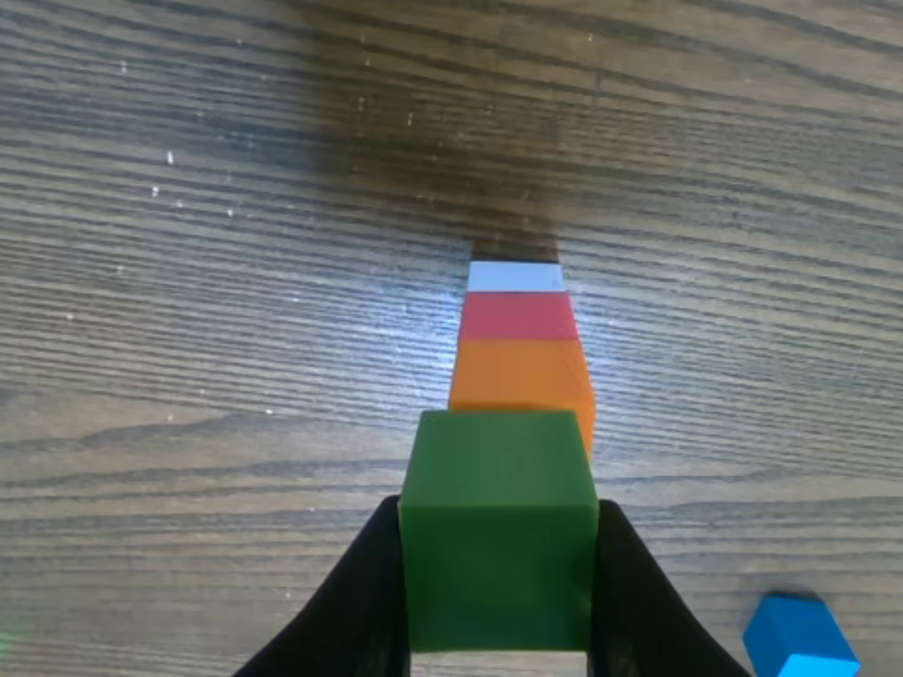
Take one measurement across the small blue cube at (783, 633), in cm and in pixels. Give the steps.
True size ≈ 3.4 cm
Endpoints: (744, 633), (841, 633)
Apparent size = 841 − 744 = 97 px
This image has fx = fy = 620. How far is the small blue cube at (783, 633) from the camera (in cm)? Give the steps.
Depth = focal length × true size ÷ apparent size = 620 × 3.4 ÷ 97 = 21.7 cm
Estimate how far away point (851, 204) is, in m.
0.169
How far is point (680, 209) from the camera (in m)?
0.170
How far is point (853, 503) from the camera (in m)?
0.214
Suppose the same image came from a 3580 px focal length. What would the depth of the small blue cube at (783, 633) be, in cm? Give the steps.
Depth = focal length × true size ÷ apparent size = 3580 × 3.4 ÷ 97 = 125.5 cm
